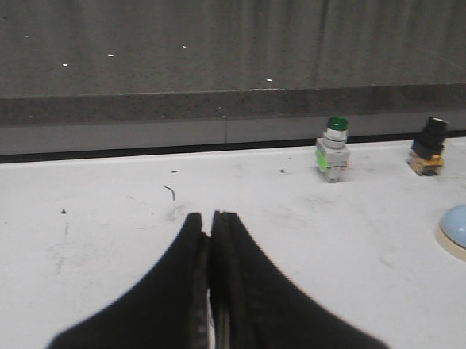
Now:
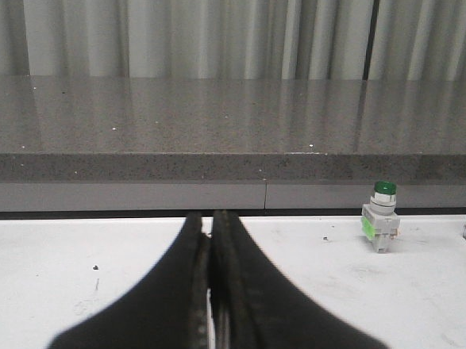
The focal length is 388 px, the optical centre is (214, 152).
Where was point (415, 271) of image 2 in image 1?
[360, 198]
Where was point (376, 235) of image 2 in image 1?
[328, 168]
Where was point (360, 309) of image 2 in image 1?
[310, 237]
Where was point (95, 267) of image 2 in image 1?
[63, 211]
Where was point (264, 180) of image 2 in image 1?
[224, 117]
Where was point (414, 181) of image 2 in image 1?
[366, 111]
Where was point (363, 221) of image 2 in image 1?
[316, 154]
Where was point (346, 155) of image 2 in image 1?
[303, 90]
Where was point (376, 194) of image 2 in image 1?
[329, 130]
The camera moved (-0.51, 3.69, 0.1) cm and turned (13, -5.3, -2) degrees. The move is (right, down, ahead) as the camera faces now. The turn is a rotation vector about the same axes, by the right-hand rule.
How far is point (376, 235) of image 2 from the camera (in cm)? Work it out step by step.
Same point in image 1: (328, 168)
Lens distortion: small
Without the rotation = (328, 168) rotated by (-13, 5.3, 2) degrees = (371, 266)
Disparity in y = 266 - 235 = 31 px
Pixels from centre = 266 - 152 = 114 px
Depth = (focal length * move down - pixels from centre * move ahead) / disparity = (388 * 3.69 - 114 * 0.1) / 31 = (1431.72 - 11.4) / 31 = 1420.32 / 31 = 45.8 cm
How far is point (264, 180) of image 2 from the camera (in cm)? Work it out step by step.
Same point in image 1: (224, 117)
Lens distortion: small
Without the rotation = (224, 117) rotated by (-13, 5.3, 2) degrees = (260, 207)
Disparity in y = 207 - 180 = 27 px
Pixels from centre = 207 - 152 = 55 px
Depth = (focal length * move down - pixels from centre * move ahead) / disparity = (388 * 3.69 - 55 * 0.1) / 27 = (1431.72 - 5.5) / 27 = 1426.22 / 27 = 52.8 cm
